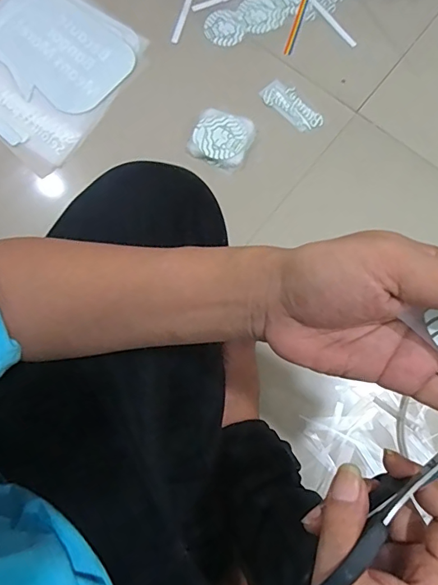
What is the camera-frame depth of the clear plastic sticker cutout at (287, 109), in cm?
70.0
